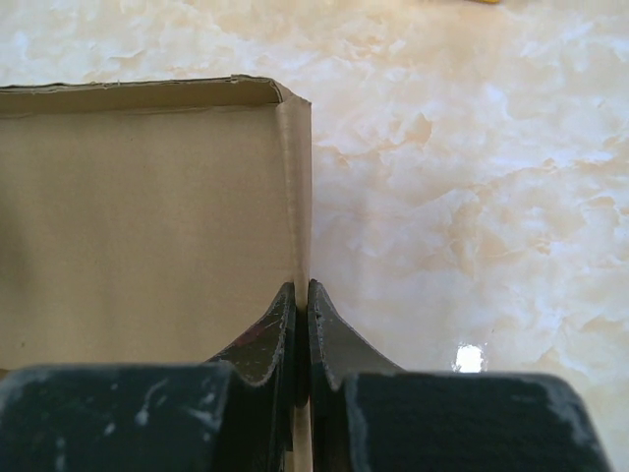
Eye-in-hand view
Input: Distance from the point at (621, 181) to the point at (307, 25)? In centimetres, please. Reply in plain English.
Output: About 22.4cm apart.
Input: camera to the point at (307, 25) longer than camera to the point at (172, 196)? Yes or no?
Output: yes
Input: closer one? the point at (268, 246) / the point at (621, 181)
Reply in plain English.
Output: The point at (268, 246) is closer to the camera.
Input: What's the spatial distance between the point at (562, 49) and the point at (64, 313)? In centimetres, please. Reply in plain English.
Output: About 32.7cm apart.
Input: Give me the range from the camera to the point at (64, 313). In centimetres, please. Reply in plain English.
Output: I'd estimate 18.2cm.
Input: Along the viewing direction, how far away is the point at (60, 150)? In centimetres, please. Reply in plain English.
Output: Approximately 17.4cm.
